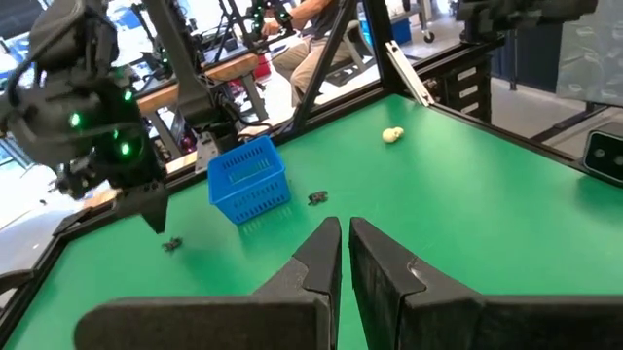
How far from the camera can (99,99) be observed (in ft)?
1.081

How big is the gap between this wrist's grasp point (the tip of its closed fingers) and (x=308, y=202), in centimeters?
35.0

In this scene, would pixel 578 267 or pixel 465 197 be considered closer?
pixel 578 267

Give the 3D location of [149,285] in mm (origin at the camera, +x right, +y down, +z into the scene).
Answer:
(-221, 143, 417)

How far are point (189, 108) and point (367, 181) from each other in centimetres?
34.8

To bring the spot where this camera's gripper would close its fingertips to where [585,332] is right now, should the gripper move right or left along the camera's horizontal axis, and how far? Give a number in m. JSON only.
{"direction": "right", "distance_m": 0.021}

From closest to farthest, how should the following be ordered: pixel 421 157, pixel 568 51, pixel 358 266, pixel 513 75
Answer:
1. pixel 358 266
2. pixel 421 157
3. pixel 568 51
4. pixel 513 75

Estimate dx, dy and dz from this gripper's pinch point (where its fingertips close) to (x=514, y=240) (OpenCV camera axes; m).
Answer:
(0.182, 0.041, 0.191)

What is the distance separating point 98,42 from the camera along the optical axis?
1.087 ft

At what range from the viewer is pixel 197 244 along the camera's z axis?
46.1 centimetres

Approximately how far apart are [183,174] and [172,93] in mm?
1191

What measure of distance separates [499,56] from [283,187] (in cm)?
229.5

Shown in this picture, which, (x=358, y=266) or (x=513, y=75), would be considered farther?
(x=513, y=75)

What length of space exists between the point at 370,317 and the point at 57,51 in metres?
0.397

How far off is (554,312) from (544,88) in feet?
7.758

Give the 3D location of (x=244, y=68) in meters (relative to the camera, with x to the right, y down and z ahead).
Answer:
(-0.403, -0.634, 1.818)

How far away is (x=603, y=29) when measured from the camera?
1.438 meters

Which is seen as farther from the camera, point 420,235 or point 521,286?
point 420,235

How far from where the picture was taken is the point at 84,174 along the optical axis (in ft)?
1.156

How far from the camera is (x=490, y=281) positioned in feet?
0.897

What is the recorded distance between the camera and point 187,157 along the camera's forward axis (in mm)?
738

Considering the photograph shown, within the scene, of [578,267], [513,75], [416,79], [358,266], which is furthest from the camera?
[513,75]

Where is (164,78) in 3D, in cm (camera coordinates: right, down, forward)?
(-89.0, -59.5, 186.4)

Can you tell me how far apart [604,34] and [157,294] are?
2.028 m

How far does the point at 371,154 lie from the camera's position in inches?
20.18

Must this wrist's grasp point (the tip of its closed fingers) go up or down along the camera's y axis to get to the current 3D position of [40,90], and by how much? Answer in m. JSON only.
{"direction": "up", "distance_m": 0.104}

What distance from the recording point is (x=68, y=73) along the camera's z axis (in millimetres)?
321
